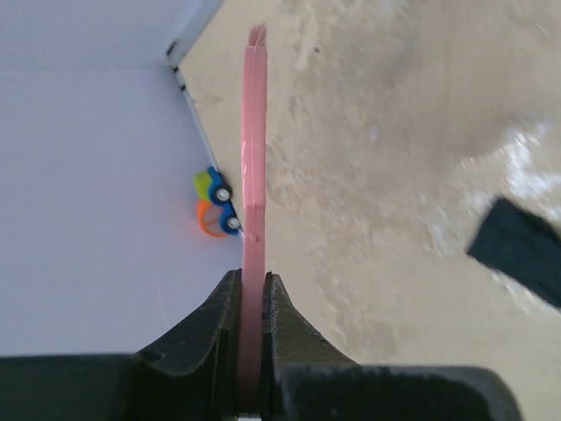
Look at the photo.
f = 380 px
Query: what depth is point column 48, row 45 at
I need it in inches. Number only.
Result: 17.1
Query: How far does the camera sit from point column 65, row 243 in inches? Number only.
Result: 17.5
Query: Point column 358, row 18 or point column 130, row 269: which one is farther away from the camera?
Result: point column 130, row 269
